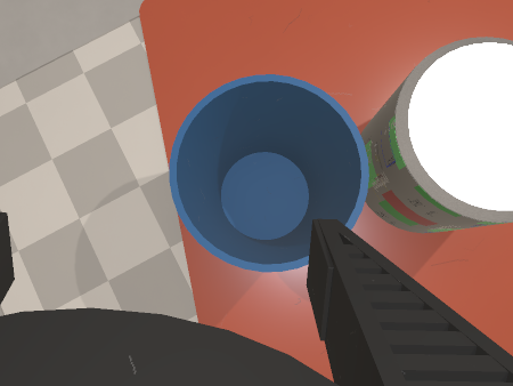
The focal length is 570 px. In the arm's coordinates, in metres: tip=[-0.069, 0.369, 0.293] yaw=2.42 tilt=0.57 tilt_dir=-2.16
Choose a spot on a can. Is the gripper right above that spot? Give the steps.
Can: pixel (477, 138)
Where the gripper would land: (219, 253)
Error right in the picture ≈ 0.105 m
Error up in the picture ≈ 0.044 m
Picture right, in the arm's axes = (cos(yaw), sin(yaw)) = (cos(2.42), sin(2.42)) = (-0.751, 0.661)
Picture up, in the arm's axes = (-sin(yaw), cos(yaw)) = (-0.661, -0.751)
Move = error right × picture right + error up × picture up = 0.105 × (-0.751, 0.661) + 0.044 × (-0.661, -0.751) = (-0.108, 0.036) m
Target = tip + move = (-0.069, 0.369) + (-0.108, 0.036) = (-0.177, 0.405) m
Length of the move = √((-0.108)² + 0.036²) = 0.114 m
Lined up (within 0.02 m)? 0.114 ≥ 0.02, so no
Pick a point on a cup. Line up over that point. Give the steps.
Cup: pixel (267, 170)
Where the gripper would land: (219, 253)
Error right in the picture ≈ 0.027 m
Error up in the picture ≈ 0.046 m
Picture right, in the arm's axes = (cos(yaw), sin(yaw)) = (cos(2.42), sin(2.42)) = (-0.751, 0.661)
Picture up, in the arm's axes = (-sin(yaw), cos(yaw)) = (-0.661, -0.751)
Move = error right × picture right + error up × picture up = 0.027 × (-0.751, 0.661) + 0.046 × (-0.661, -0.751) = (-0.051, -0.017) m
Target = tip + move = (-0.069, 0.369) + (-0.051, -0.017) = (-0.120, 0.352) m
Length of the move = √((-0.051)² + (-0.017)²) = 0.054 m
Lined up before the move (within 0.02 m)? 0.054 ≥ 0.02, so no
